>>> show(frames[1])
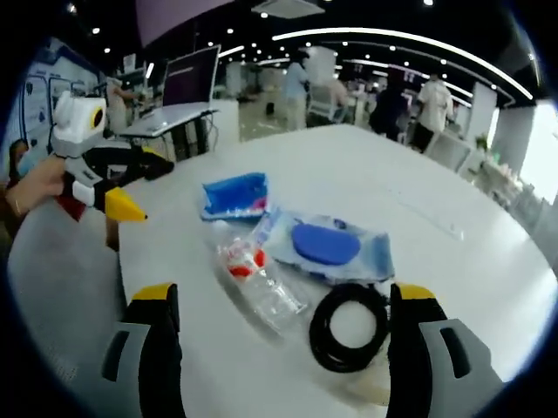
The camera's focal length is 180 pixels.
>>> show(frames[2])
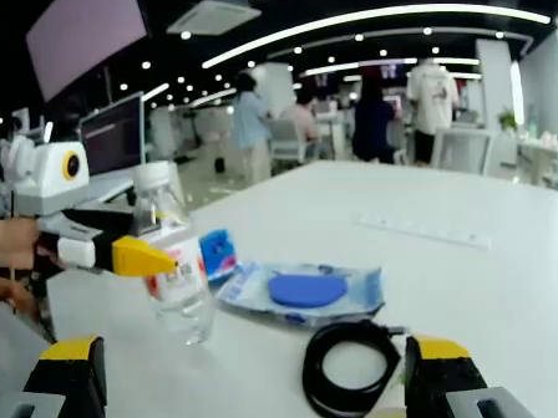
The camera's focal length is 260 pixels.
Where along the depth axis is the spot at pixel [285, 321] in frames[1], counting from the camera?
7.4 inches
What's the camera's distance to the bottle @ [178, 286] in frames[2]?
8.0 inches
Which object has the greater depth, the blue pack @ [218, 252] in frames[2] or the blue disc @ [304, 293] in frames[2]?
the blue pack
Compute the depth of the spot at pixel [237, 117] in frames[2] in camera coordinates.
122.6 inches
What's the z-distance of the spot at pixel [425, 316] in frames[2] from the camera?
10.5 inches
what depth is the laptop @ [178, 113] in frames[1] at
19.7 inches
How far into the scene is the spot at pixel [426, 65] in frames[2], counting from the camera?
79.1 inches
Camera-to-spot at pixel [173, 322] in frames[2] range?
8.3 inches
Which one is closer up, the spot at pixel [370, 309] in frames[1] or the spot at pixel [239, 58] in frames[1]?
the spot at pixel [370, 309] in frames[1]
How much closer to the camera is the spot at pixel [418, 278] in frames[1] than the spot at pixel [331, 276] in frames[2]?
5.2 inches
